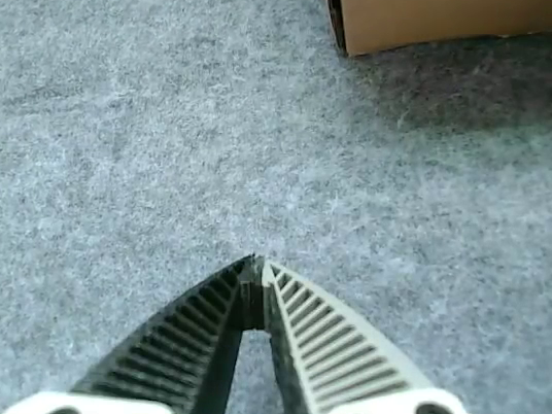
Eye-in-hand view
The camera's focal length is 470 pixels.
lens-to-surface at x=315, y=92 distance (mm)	144
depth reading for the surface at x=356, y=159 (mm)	138
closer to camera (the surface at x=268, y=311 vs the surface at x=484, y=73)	surface at x=268, y=311
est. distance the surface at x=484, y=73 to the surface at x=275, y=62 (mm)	63
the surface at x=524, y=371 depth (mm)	121
